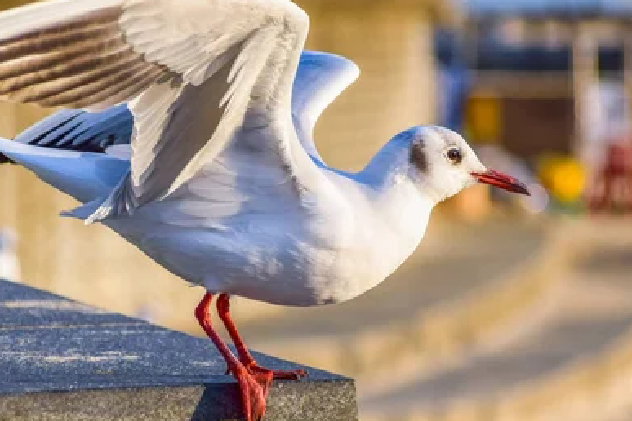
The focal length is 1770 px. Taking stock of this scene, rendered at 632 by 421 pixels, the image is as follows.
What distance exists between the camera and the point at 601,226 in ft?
66.2

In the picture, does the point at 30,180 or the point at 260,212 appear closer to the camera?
the point at 260,212

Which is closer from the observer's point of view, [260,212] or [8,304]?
[260,212]

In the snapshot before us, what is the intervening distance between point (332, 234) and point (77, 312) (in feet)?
3.73

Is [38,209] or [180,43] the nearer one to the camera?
[180,43]

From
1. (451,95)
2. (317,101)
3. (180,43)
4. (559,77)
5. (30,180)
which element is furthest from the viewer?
(559,77)

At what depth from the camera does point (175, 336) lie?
390 centimetres

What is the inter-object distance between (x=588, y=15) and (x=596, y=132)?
1001 cm

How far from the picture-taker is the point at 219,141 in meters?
3.33

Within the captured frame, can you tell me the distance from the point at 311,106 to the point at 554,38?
39.9 meters

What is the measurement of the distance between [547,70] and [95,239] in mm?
27911

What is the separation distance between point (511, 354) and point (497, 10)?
2575 cm

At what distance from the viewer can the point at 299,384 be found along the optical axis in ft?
10.7

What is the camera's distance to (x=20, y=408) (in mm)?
2974

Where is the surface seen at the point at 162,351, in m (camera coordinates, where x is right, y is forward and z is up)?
(-0.32, 3.65, -0.29)

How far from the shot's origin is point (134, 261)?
30.1 feet

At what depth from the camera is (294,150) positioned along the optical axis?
11.0 feet

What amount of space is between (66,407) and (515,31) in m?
38.3

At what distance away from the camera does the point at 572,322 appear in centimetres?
1255

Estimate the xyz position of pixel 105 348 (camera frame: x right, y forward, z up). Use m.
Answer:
(-0.44, 3.66, -0.29)

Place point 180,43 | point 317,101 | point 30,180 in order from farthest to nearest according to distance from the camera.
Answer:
point 30,180 > point 317,101 > point 180,43

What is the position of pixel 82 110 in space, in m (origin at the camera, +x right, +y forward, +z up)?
(-0.47, 3.53, 0.20)

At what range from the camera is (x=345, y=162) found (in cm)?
1150
